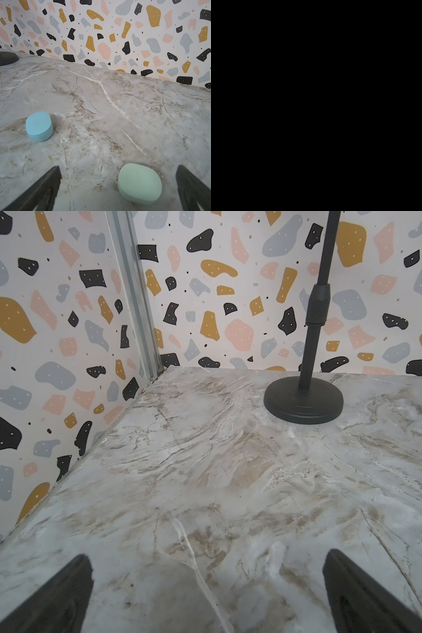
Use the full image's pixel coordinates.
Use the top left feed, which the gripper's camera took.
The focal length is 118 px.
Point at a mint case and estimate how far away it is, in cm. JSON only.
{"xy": [139, 182], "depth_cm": 16.1}
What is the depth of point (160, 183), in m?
0.163
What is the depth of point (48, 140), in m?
0.221
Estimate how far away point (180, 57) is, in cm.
41.9
